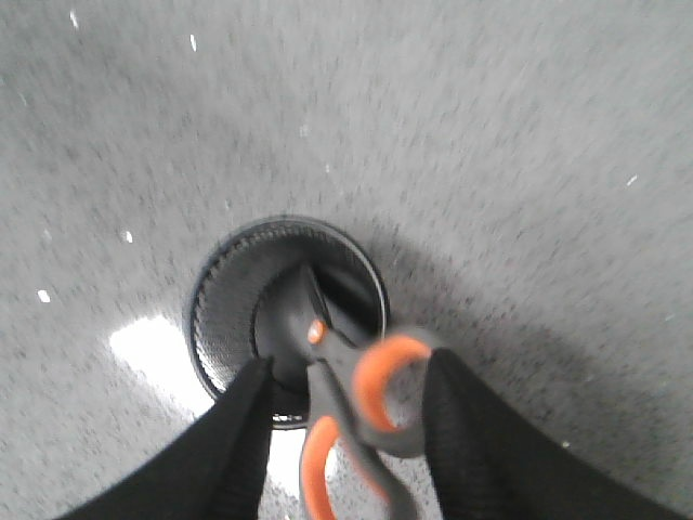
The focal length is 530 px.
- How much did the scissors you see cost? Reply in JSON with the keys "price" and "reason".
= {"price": null, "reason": "The price can't be told from the photo."}
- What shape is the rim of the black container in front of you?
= Round, like a circle
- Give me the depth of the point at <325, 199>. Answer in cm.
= 33.7
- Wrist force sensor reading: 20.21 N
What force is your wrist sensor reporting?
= 20.21 N
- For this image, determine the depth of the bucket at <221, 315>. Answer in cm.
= 24.9
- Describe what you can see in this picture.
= A pair of scissors with grey and orange handles is held between dark gripper fingers, pointing into a round black container on a speckled grey surface.
